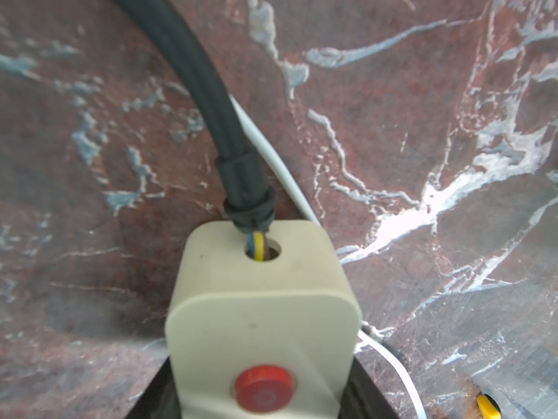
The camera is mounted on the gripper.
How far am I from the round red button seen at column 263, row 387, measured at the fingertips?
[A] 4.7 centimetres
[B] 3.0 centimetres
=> B
